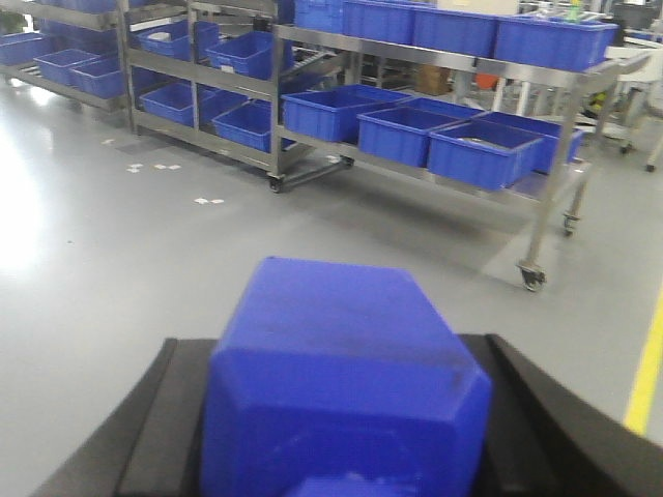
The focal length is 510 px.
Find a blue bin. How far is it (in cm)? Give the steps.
Location: (342, 378)
Edges: (208, 377), (487, 377)
Apparent span = 487 - 208 = 279 px
Actual span ~ 4.2 cm
Distance = focal length * actual span / apparent span = 510 * 4.2 / 279 = 7.7 cm
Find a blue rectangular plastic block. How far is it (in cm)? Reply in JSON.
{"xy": [459, 157], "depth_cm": 207.0}
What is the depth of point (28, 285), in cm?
188.4
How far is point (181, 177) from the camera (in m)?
2.942
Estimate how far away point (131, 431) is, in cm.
8.0
